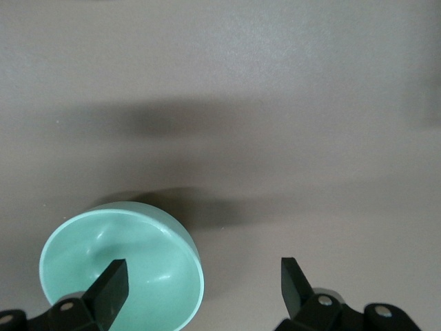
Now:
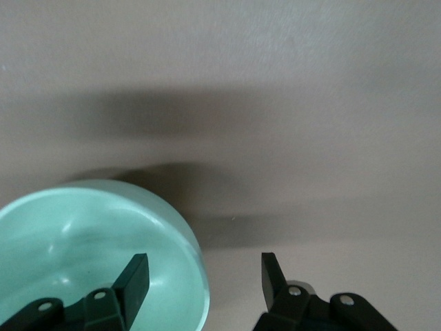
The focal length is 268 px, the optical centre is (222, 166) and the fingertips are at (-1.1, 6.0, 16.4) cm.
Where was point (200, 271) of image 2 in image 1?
[198, 268]
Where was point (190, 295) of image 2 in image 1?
[190, 287]
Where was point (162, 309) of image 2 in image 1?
[169, 296]
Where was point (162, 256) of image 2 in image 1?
[169, 257]
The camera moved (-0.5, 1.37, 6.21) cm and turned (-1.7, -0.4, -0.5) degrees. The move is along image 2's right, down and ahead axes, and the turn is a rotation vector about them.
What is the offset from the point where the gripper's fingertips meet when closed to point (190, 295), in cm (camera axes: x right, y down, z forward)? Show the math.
Same point in image 1: (190, 287)
Lens distortion: small
Corrected for the turn = (190, 287) rotated by (1.7, 0.4, 0.5) degrees = (191, 277)
Shift in y = 277 - 295 = -18 px
Pixels from centre = 277 - 166 = 111 px
Depth = (focal length · move down - pixels from centre · move ahead) / shift = (268 · 1.37 - 111 · 6.21) / (-18) = (367.16 - 689.31) / (-18) = -322.15 / (-18) = 17.9 cm
Right of the camera = (x - centre x) · depth / focal length = (190 - 222) · 17.9 / 268 = -2.1 cm
Down from the camera = (y - centre y) · depth / focal length = (295 - 166) · 17.9 / 268 = 8.6 cm
From the fingertips = (right, down, depth) - fingertips = (-2.1, 8.6, 17.9) - (-1.1, 6.0, 16.4) = (-1.0, 2.6, 1.5) cm
Would closing now pinch that exact spot? no
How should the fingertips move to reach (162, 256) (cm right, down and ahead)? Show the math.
Same point in image 1: (169, 257)
Lens distortion: small, but the parallax is too slight for a reliable depth
Estimated depth ≈ 19.7 cm
Right of the camera = (x - centre x) · depth / focal length = (162 - 222) · 19.7 / 268 = -4.4 cm
Down from the camera = (y - centre y) · depth / focal length = (256 - 166) · 19.7 / 268 = 6.6 cm
From the fingertips = (right, down, depth) - fingertips = (-4.4, 6.6, 19.7) - (-1.1, 6.0, 16.4) = (-3.3, 0.6, 3.3) cm
Would closing now pinch that exact spot? no
